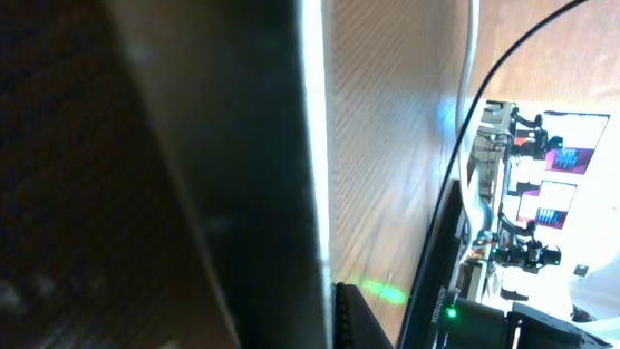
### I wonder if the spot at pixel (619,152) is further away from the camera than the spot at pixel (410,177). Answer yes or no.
Yes.

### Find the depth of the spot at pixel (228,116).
87 millimeters.

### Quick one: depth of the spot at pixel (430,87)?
301 millimeters.

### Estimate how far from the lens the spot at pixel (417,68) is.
255 millimeters.

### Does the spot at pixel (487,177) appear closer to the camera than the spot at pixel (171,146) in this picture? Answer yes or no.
No.

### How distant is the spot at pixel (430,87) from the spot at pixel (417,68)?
52 millimeters.

